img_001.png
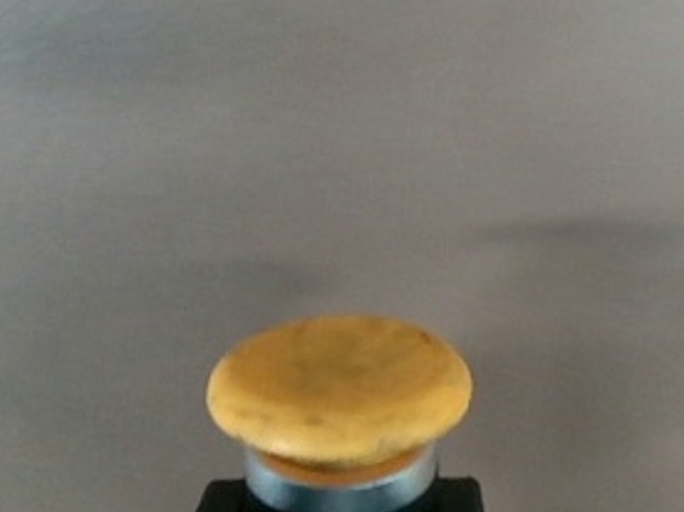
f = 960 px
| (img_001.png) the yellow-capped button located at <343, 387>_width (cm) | 3.7 |
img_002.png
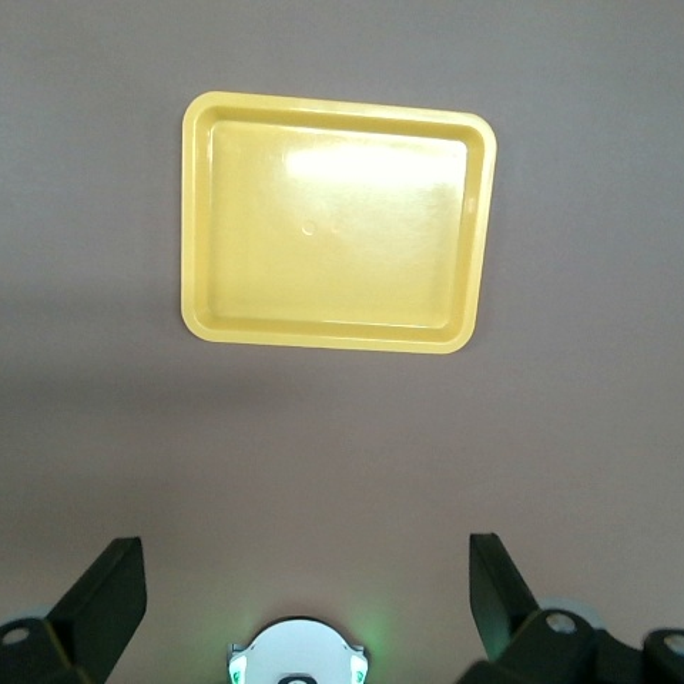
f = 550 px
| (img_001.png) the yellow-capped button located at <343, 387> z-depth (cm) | 13.3 |
